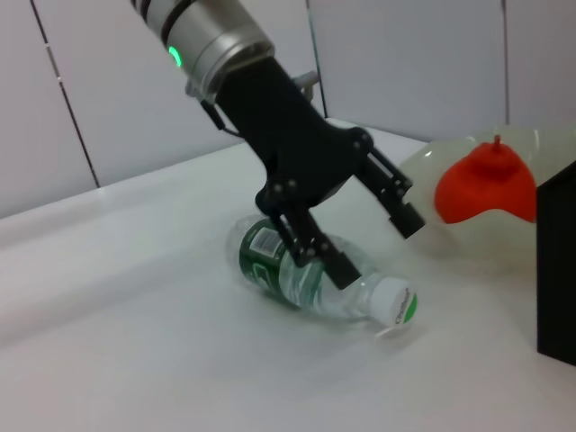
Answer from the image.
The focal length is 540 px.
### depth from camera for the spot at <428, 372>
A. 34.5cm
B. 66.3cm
A. 34.5cm

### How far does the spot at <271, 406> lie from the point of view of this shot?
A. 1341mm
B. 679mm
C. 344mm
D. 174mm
C. 344mm

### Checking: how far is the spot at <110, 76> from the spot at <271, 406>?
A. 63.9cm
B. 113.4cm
A. 63.9cm

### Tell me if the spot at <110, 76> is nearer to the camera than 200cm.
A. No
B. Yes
B. Yes

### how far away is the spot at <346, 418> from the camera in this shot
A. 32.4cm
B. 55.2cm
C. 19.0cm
A. 32.4cm

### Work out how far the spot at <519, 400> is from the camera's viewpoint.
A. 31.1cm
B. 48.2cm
A. 31.1cm

